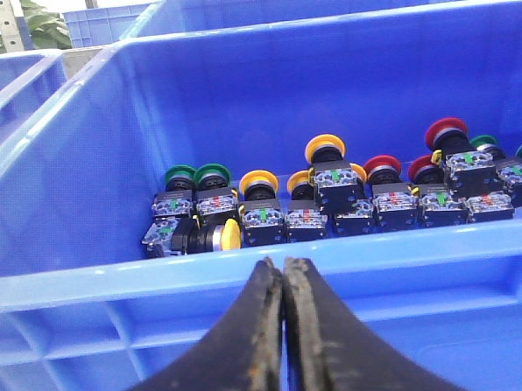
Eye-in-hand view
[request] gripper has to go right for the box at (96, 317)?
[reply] No
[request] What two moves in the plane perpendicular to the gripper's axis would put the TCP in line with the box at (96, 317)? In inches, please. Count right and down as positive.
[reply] (-2.5, 0.8)
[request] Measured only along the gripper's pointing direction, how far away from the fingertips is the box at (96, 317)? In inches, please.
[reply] 1.1
